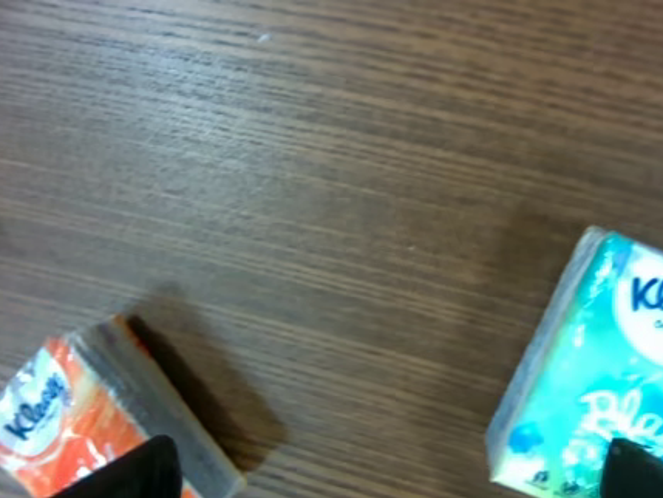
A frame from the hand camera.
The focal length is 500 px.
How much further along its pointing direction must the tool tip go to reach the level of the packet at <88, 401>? That'd be 4.8 cm.
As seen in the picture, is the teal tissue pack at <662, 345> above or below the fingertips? The teal tissue pack at <662, 345> appears above the fingertips in the picture.
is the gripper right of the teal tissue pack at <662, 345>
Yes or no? no
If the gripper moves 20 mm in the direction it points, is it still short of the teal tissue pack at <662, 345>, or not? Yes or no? yes
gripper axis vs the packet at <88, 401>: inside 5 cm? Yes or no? no
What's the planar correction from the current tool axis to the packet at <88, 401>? The gripper should go 9.1 cm to the left and 2.5 cm down.
